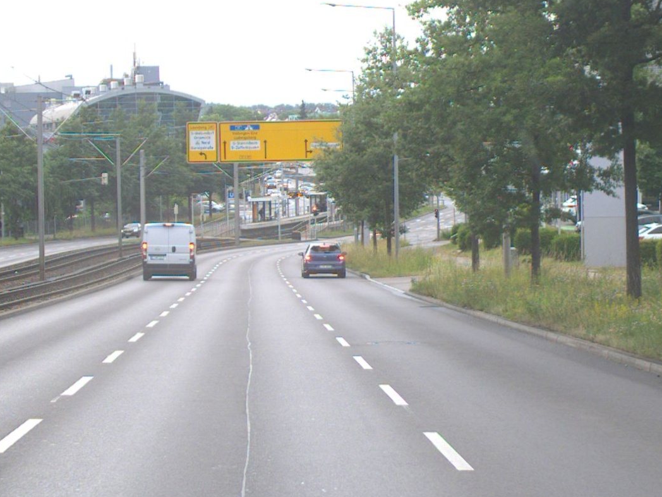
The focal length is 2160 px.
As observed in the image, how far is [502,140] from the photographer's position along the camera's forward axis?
55141 millimetres

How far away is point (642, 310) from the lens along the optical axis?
32.8 metres

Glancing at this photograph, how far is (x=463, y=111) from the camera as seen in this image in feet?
161

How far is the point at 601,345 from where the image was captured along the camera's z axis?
30882 millimetres

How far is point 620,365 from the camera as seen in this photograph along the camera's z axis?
2693cm

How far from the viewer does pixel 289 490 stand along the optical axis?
13.4m

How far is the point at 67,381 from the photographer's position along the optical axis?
23.6 m
